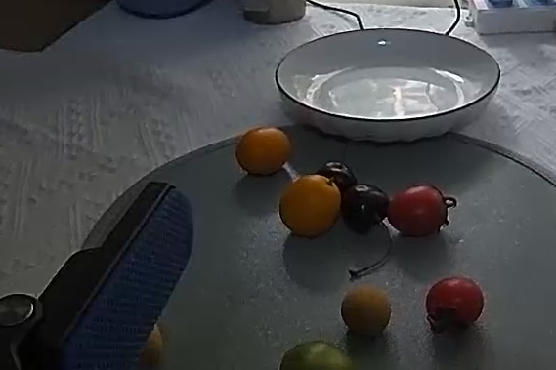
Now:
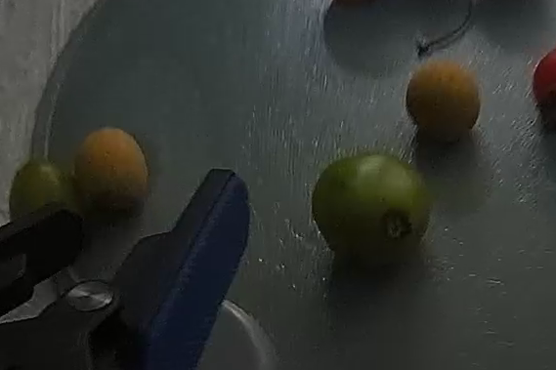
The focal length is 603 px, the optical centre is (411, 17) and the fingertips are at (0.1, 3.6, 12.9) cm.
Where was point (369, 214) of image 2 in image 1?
out of view
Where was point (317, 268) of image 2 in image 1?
out of view
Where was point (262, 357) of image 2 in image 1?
out of view
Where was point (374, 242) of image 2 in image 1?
out of view
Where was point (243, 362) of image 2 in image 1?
out of view
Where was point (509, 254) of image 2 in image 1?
out of view
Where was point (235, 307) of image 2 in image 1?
out of view
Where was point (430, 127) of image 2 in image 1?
[356, 328]
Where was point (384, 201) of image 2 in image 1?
[327, 369]
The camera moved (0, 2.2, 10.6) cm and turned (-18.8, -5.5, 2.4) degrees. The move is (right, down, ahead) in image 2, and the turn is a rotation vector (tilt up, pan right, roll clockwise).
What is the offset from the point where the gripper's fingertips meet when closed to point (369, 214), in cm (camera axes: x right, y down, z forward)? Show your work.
Match in image 1: out of view, so can't triangulate
Depth by eye ≈ 14.7 cm
Right of the camera ≈ -1.1 cm
Down from the camera ≈ 5.0 cm
From the fingertips = (right, down, depth) − fingertips = (-1.1, 5.0, 14.7) − (0.1, 3.6, 12.9) = (-1.2, 1.4, 1.8) cm
Between the fingers? maybe
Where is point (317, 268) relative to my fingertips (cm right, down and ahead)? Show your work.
Match in image 1: out of view, so can't triangulate
Depth by eye ≈ 16.3 cm
Right of the camera ≈ -2.7 cm
Down from the camera ≈ 7.3 cm
From the fingertips = (right, down, depth) − fingertips = (-2.7, 7.3, 16.3) − (0.1, 3.6, 12.9) = (-2.8, 3.7, 3.4) cm
Between the fingers? no
